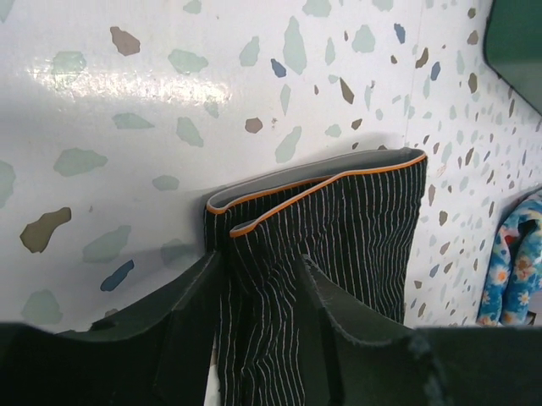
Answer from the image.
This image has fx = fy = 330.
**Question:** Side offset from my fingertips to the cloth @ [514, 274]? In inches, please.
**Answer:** About 12.8 inches to the right, I think.

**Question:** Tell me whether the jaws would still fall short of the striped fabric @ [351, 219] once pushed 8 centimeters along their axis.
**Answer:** No.

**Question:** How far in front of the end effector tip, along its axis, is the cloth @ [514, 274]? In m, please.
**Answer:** About 0.137 meters along the axis.

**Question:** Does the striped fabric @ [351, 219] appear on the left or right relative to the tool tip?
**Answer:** Right!

